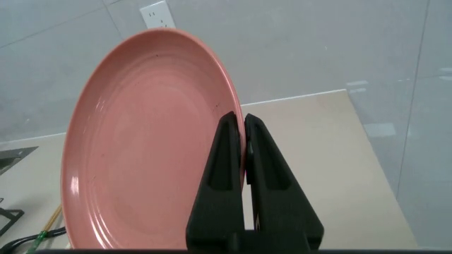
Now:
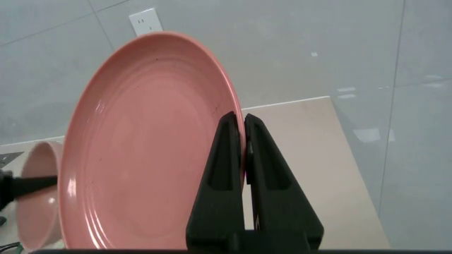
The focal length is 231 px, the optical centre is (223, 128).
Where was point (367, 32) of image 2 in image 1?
[387, 22]
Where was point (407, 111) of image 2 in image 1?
[428, 104]
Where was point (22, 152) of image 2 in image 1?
[36, 147]
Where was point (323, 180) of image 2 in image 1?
[341, 175]
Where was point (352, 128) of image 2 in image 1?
[368, 123]
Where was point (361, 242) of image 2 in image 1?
[384, 240]
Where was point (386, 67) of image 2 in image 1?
[407, 58]
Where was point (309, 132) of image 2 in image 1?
[325, 127]
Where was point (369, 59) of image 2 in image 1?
[389, 50]
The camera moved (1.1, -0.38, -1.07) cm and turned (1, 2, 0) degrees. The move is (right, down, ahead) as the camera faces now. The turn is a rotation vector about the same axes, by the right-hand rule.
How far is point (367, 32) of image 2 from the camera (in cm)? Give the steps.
Same point in image 1: (387, 22)
Lens distortion: small
Corrected for the turn = (387, 22) rotated by (-1, -2, 0) degrees = (374, 29)
Disparity in x = 374 - 367 = 7 px, too small to triangulate
Depth ≈ 55.8 cm
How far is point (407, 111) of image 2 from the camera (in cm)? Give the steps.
Same point in image 1: (428, 104)
Lens distortion: small
Corrected for the turn = (428, 104) rotated by (-1, -2, 0) degrees = (414, 109)
Disparity in x = 414 - 407 = 7 px, too small to triangulate
Depth ≈ 65.4 cm
